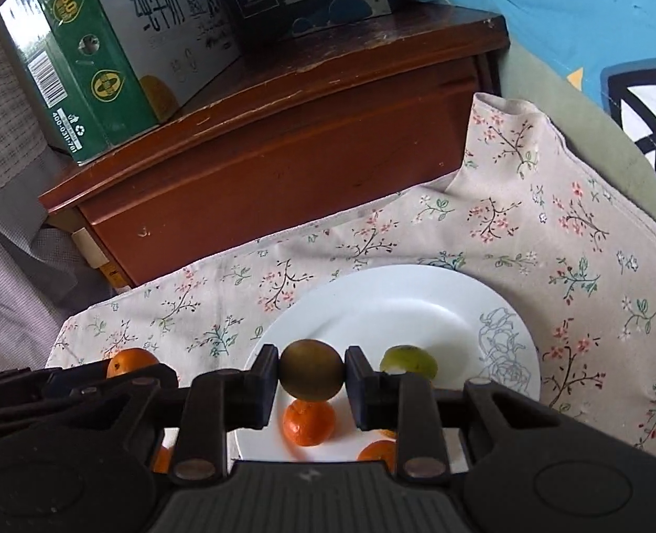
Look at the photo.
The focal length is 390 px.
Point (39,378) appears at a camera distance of 16 cm.
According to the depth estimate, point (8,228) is 45 cm from the camera.
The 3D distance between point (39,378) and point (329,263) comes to 25 cm.
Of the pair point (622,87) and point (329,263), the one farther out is point (329,263).
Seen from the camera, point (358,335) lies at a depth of 29 cm.
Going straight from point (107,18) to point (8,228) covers 40 cm.
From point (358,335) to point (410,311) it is 4 cm.
